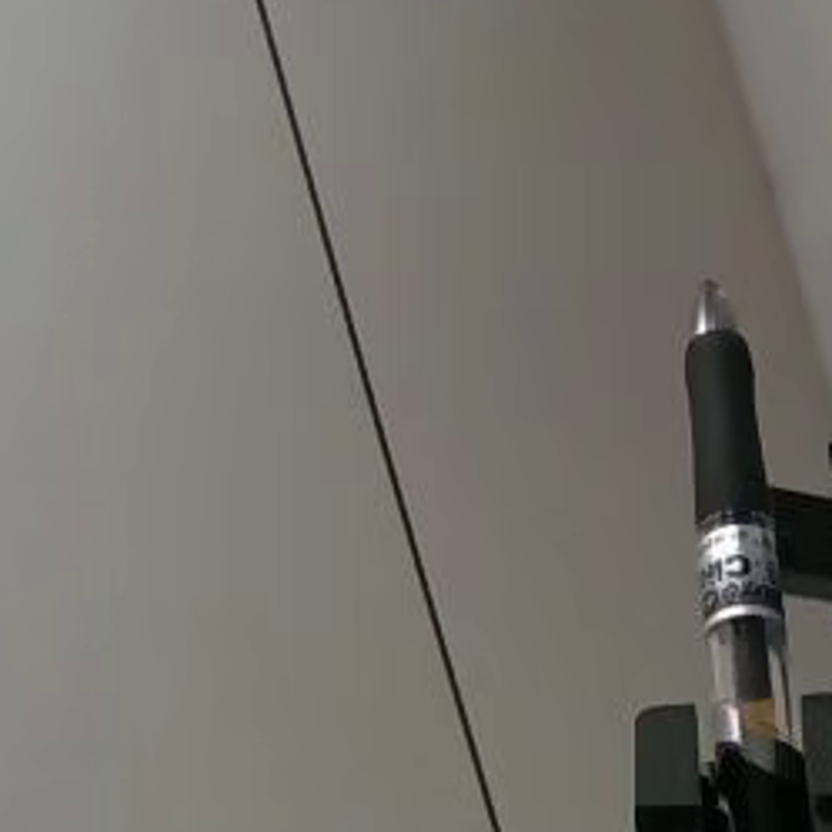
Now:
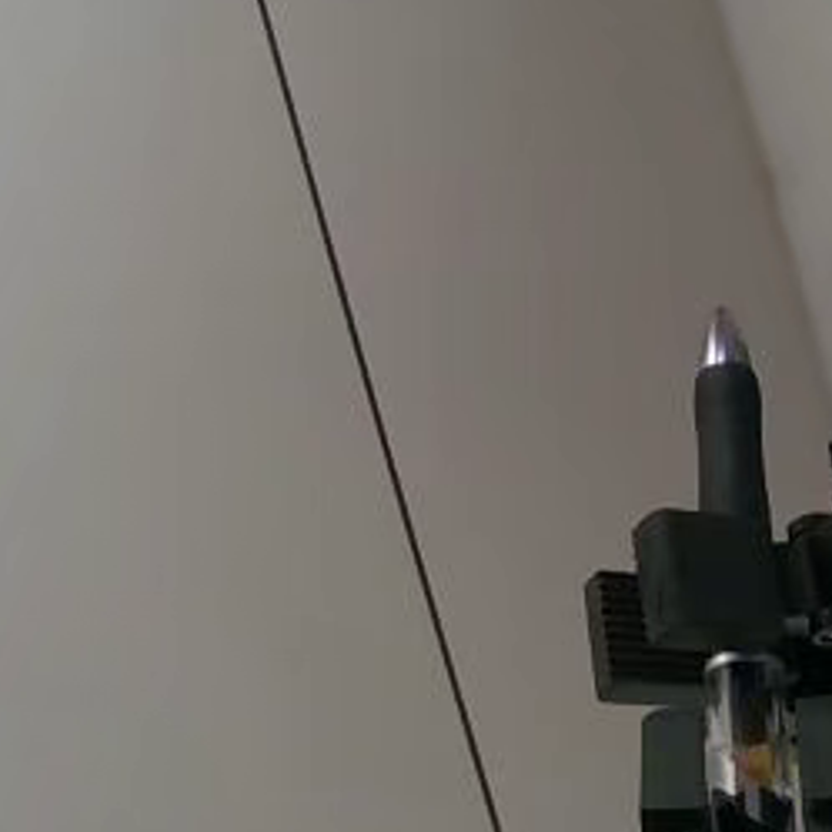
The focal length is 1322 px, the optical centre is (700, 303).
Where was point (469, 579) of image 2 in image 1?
[469, 584]
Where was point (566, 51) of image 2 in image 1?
[565, 54]
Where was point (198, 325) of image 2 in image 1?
[198, 331]
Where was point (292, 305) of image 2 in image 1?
[292, 310]
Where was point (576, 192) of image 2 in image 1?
[575, 195]
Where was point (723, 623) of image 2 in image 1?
moved
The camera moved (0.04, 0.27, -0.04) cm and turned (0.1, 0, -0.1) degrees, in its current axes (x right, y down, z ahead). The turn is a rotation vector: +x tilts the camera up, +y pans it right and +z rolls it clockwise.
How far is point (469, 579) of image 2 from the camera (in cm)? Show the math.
Same point in image 1: (469, 584)
Lens distortion: small
With the camera's turn undone = (469, 584) rotated by (-0.1, 0, 0.1) degrees = (468, 586)
Parallax in y = 586 - 579 = 7 px, too small to triangulate
Depth by eye: about 62.7 cm
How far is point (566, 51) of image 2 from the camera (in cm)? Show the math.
Same point in image 1: (565, 54)
Lens distortion: small
With the camera's turn undone = (565, 54) rotated by (-0.1, 0, 0.1) degrees = (565, 56)
Parallax in y = 56 - 51 = 5 px, too small to triangulate
Depth by eye: about 78.7 cm
